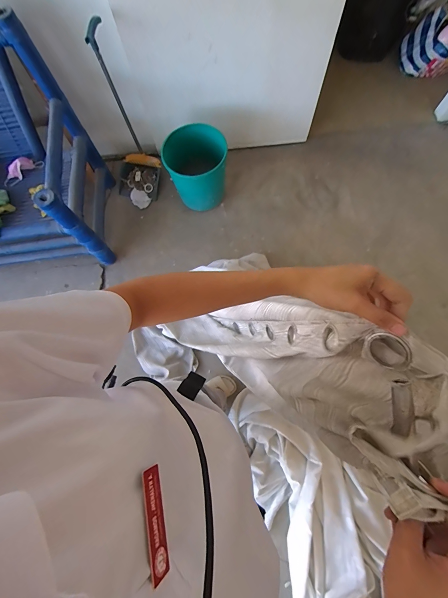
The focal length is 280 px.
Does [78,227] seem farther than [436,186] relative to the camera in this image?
No

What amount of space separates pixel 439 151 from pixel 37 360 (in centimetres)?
243.9

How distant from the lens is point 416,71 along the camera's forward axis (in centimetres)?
201.2

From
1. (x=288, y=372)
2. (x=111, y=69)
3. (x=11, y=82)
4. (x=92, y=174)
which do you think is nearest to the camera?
(x=288, y=372)

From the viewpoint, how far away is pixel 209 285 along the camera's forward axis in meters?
0.365

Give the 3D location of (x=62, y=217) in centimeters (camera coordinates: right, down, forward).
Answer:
(-71.9, -36.5, 125.2)

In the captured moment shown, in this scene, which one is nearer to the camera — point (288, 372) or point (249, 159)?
point (288, 372)

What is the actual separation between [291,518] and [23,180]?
2.092 meters

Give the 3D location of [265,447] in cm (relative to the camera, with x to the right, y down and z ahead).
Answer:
(19.1, 68.0, 128.5)

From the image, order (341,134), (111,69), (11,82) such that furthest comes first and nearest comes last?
(341,134), (111,69), (11,82)

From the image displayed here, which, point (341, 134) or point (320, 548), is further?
point (341, 134)

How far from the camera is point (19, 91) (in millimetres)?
1223

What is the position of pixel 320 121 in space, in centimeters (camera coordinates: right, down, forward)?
(63.1, -115.7, 183.6)

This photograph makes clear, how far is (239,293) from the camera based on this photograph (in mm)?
370

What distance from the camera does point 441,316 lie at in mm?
1499

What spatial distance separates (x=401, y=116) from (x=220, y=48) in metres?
1.328

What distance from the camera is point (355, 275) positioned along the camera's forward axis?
0.327m

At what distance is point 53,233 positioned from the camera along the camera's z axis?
136.7 cm

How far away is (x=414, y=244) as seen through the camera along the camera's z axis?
1.587 meters

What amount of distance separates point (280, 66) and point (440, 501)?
1827 mm

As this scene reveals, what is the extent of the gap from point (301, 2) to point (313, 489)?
2122mm

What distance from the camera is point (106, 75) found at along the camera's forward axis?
1398 mm

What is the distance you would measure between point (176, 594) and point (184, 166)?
1515 millimetres
